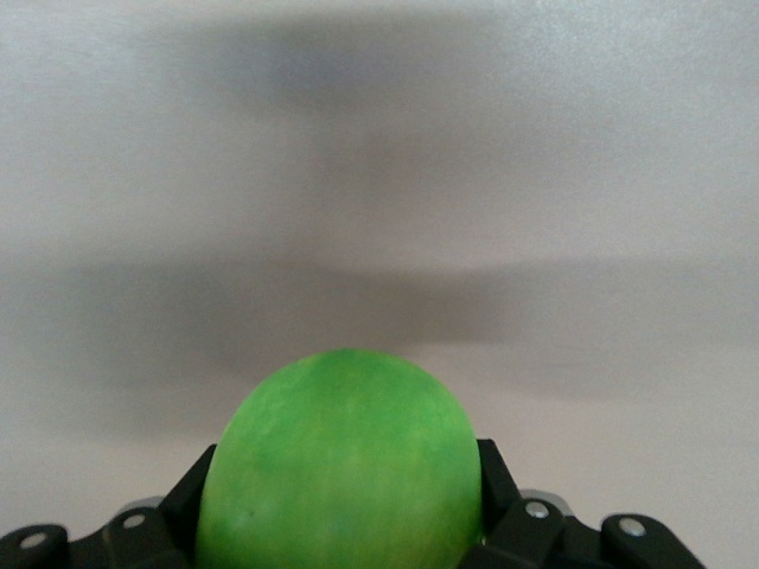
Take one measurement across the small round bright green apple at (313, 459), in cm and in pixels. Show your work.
Real span: about 7.1 cm
Edge pixels: (212, 459), (478, 459)
Span in pixels = 478 - 212 = 266 px
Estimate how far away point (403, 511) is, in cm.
10.2
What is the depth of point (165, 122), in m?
0.191
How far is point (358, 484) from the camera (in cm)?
10.3
